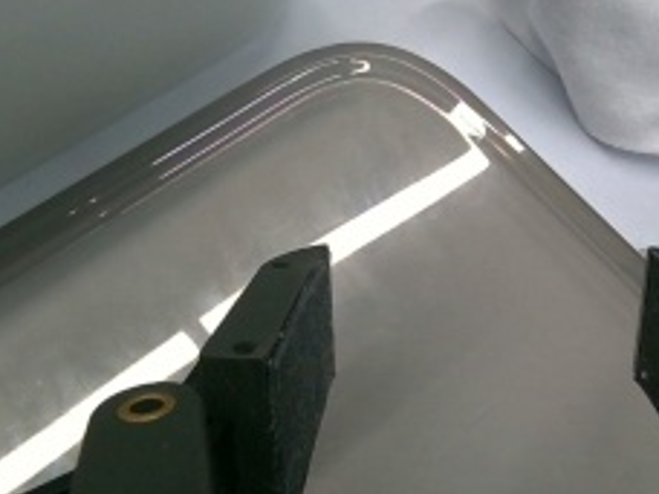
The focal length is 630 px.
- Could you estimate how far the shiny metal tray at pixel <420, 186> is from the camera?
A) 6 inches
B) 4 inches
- A
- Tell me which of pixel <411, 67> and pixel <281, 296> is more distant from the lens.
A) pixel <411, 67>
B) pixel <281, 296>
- A
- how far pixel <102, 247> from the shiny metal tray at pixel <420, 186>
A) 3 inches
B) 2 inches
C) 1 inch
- A
